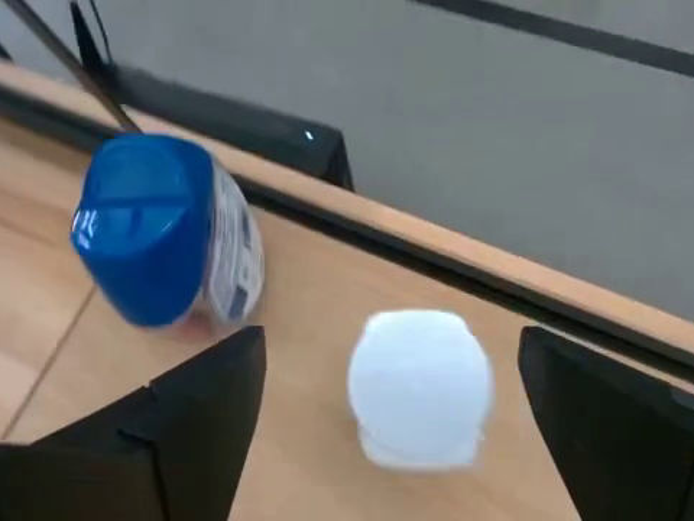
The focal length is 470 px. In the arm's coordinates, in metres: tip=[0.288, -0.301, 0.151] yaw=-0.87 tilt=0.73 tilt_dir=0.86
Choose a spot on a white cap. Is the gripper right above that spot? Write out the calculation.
White cap: at (420, 374)
Spot straight below the gripper: (402, 361)
Error right in the image ≈ 0.005 m
Error up in the image ≈ -0.003 m
Image right, in the arm's axes = (cos(yaw), sin(yaw)) = (cos(-0.87), sin(-0.87)) = (0.645, -0.764)
Image up, in the arm's axes = (-sin(yaw), cos(yaw)) = (0.764, 0.645)
Move = error right · image right + error up · image up = 0.005 · (0.645, -0.764) + (-0.003) · (0.764, 0.645) = (0.001, -0.006) m
Goal = tip + move = (0.288, -0.301) + (0.001, -0.006) = (0.289, -0.307) m
Distance to move = √(0.001² + (-0.006)²) = 0.006 m
Lined up (within 0.02 m)? 0.006 < 0.02, so yes
